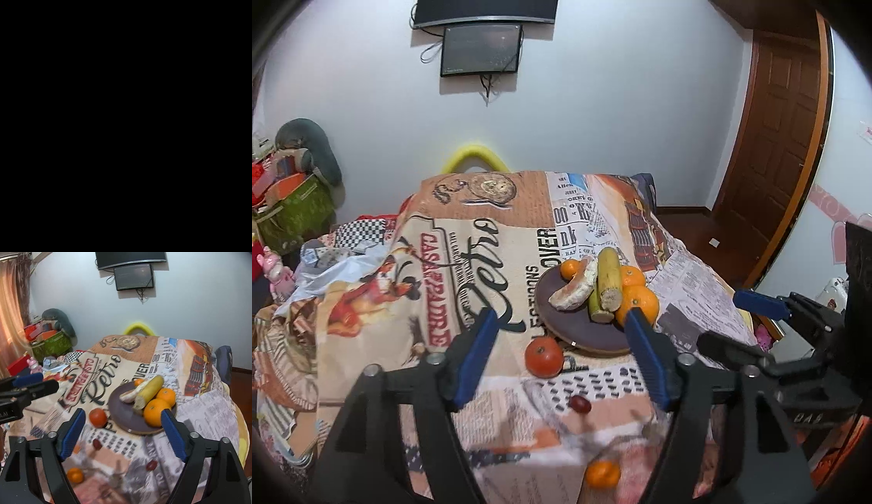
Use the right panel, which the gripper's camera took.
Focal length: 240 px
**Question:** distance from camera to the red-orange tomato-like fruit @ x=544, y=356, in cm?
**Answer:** 25.3 cm.

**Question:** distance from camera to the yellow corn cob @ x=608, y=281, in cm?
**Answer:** 32.1 cm.

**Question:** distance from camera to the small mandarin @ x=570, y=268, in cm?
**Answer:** 38.9 cm.

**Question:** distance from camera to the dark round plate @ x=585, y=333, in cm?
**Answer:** 31.9 cm.

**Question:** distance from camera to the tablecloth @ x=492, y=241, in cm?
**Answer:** 44.7 cm.

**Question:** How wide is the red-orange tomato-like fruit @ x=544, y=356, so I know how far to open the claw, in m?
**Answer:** 0.046 m.

